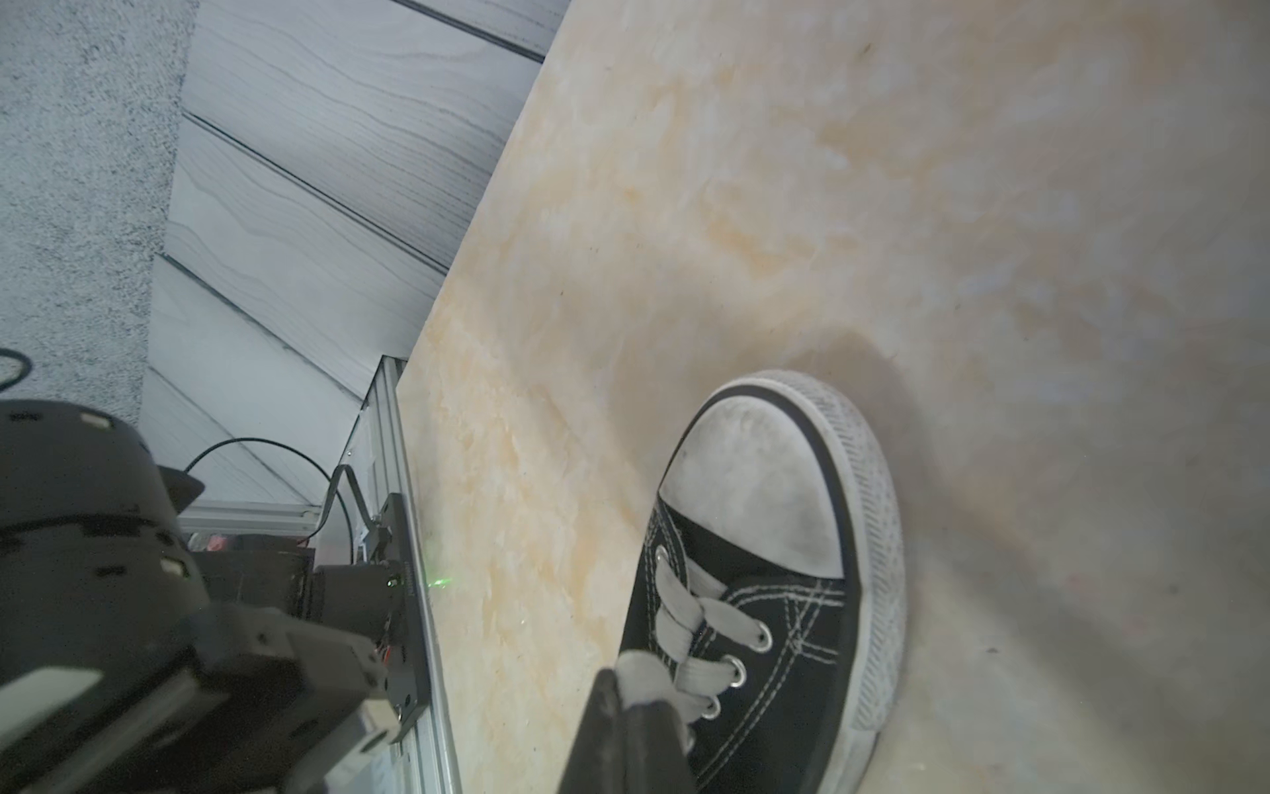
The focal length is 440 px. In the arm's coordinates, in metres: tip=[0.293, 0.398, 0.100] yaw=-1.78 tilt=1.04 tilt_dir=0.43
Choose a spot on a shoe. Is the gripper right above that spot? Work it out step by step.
Shoe: at (764, 610)
Where the gripper would land: (767, 645)
Offset right in the image ~ 0.000 m
Offset up in the image ~ 0.009 m
Image right, in the arm's axes = (cos(yaw), sin(yaw)) = (cos(-1.78), sin(-1.78)) = (-0.208, -0.978)
Image up, in the arm's axes = (-sin(yaw), cos(yaw)) = (0.978, -0.208)
Move = offset right * image right + offset up * image up = 0.000 * (-0.208, -0.978) + 0.009 * (0.978, -0.208) = (0.009, -0.002) m
New position = tip + move = (0.293, 0.398) + (0.009, -0.002) = (0.302, 0.396) m
Length of the move = sqrt(0.009**2 + (-0.002)**2) = 0.009 m
Lined up (within 0.02 m)? 0.009 < 0.02, so yes
